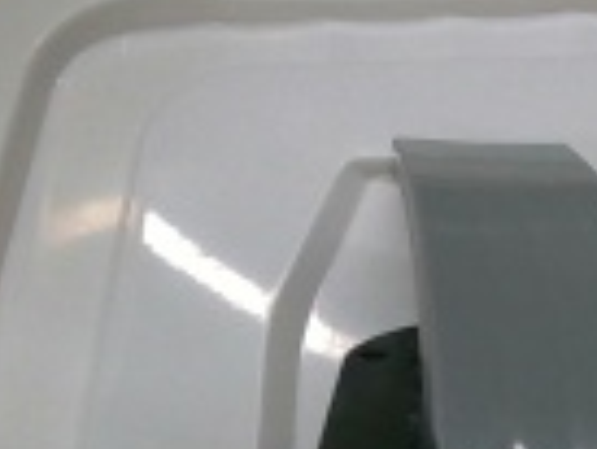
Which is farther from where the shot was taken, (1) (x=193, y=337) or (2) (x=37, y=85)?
(2) (x=37, y=85)

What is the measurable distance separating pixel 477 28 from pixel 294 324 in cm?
8.1

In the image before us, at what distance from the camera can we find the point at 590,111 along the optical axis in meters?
0.194

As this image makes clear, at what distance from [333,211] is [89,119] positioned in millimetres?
55

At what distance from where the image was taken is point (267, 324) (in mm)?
174

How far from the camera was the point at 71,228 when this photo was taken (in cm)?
19.1

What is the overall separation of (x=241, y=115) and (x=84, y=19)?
1.59 inches

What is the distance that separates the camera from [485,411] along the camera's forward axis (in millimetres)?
82

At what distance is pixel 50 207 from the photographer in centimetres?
19.4

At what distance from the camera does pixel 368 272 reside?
0.582ft

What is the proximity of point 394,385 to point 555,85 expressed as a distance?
12.5cm

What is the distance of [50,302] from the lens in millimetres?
182

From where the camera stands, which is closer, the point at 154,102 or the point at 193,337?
the point at 193,337

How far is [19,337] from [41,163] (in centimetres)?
3.9

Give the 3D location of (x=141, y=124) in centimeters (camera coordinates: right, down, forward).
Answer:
(-3.0, -2.0, 20.3)

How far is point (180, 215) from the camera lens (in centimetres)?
18.9

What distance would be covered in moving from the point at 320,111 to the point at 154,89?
3.5cm

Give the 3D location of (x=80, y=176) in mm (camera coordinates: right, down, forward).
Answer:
(-41, -9, 198)

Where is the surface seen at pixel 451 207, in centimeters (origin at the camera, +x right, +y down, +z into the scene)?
(1.9, -0.2, 11.4)

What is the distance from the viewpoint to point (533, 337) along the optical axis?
88 millimetres
